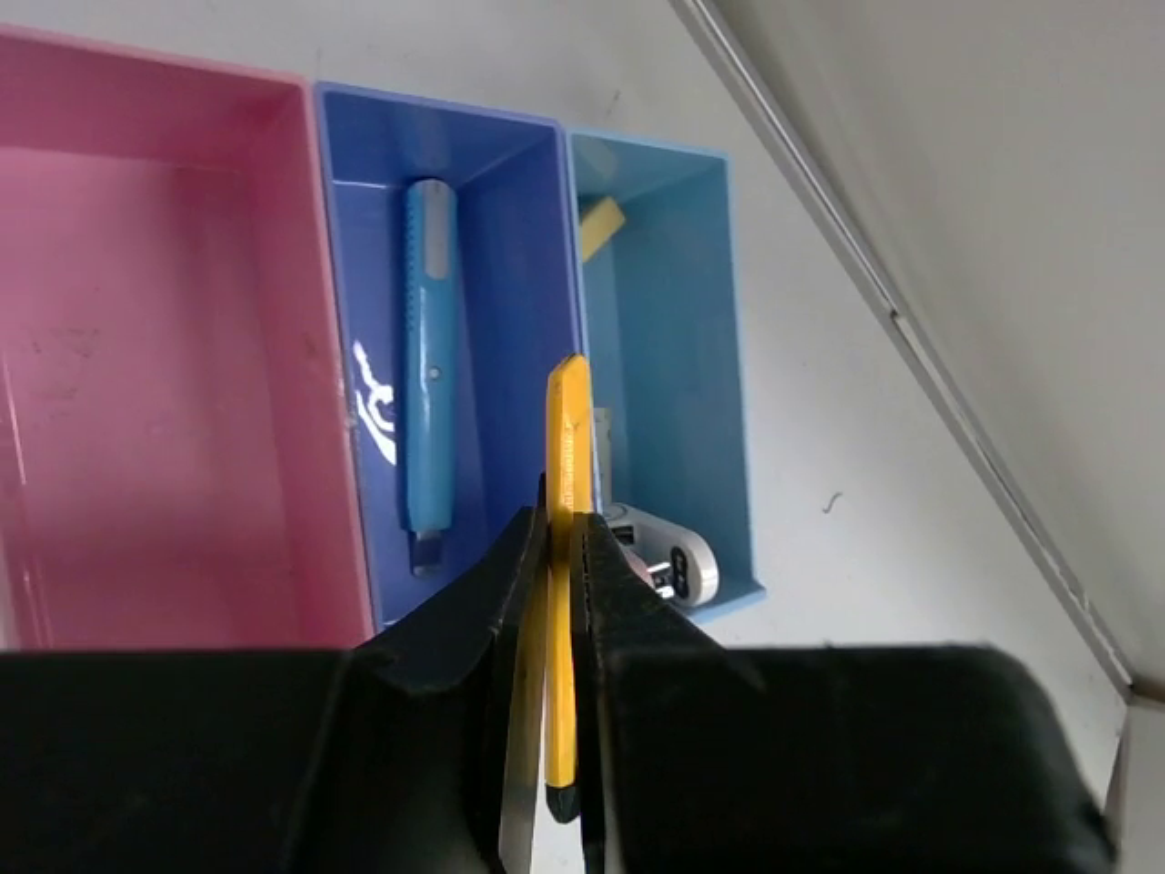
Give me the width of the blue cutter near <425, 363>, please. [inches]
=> ~0.7 in.
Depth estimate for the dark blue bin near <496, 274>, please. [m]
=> ~0.250 m.
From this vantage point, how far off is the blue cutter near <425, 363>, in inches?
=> ~9.9 in.
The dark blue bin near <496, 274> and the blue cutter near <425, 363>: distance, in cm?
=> ~4.0 cm.
